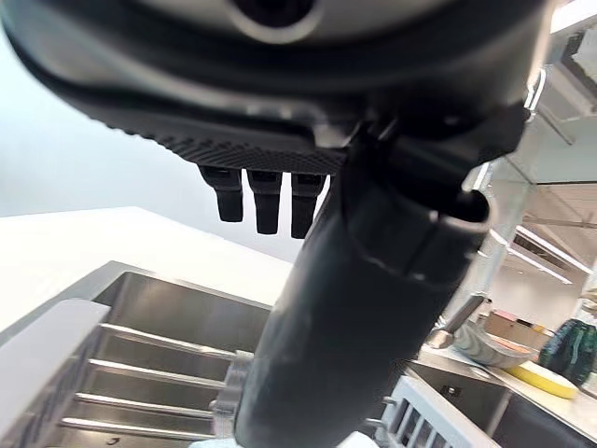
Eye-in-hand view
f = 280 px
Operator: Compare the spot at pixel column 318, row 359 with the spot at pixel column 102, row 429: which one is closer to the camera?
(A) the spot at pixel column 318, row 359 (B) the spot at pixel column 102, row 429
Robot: (A)
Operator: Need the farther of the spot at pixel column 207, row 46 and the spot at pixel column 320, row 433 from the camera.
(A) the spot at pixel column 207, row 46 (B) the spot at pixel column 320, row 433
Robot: (B)
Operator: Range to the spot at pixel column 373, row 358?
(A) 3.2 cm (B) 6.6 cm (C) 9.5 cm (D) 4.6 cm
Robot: (B)
